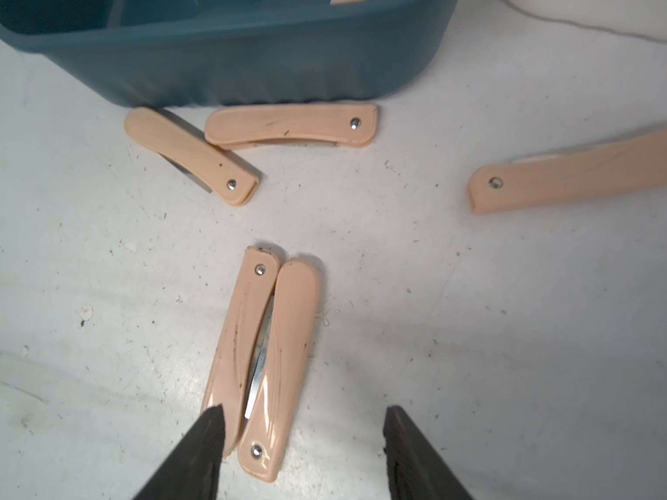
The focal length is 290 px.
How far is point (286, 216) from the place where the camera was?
0.541 ft

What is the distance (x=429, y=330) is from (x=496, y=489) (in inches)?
2.58

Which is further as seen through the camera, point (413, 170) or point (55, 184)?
point (55, 184)

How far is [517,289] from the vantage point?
147 mm

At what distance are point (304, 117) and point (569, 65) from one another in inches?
5.44

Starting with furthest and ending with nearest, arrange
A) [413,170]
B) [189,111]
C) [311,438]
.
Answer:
[189,111], [413,170], [311,438]

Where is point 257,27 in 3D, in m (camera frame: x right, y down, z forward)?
(-0.030, -0.080, 0.113)

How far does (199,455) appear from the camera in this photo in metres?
0.069

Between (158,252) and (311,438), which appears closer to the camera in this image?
(311,438)

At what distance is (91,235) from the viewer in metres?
0.177

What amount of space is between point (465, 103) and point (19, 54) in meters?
0.335

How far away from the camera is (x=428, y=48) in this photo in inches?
5.52

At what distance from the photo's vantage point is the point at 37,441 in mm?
155

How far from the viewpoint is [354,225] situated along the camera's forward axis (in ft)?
0.524

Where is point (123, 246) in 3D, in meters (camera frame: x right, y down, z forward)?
(-0.132, -0.002, 0.173)

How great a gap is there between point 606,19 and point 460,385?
17.8cm

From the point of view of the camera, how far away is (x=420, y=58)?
0.143m

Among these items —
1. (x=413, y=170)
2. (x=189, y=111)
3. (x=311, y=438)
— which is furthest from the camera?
(x=189, y=111)

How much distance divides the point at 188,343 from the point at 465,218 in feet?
0.522

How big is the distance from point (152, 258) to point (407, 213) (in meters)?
0.149

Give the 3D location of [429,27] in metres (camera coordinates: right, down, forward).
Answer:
(0.038, -0.084, 0.126)

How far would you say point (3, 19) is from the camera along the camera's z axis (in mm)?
132

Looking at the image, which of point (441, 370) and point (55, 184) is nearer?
point (441, 370)
